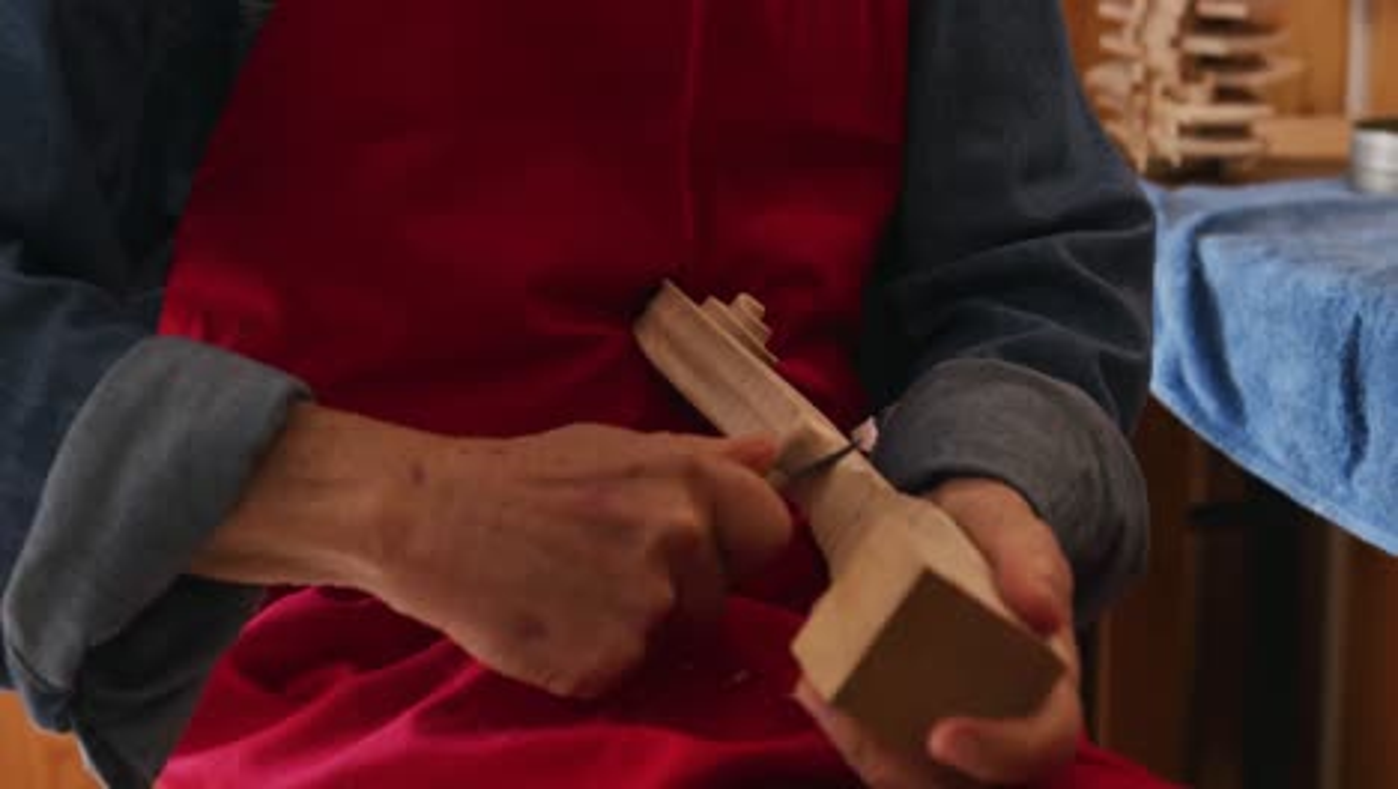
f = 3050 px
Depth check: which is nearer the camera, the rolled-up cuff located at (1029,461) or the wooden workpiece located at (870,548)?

The wooden workpiece, by the look of it.

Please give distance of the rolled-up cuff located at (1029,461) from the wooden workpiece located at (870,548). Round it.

My estimate is 18 cm.

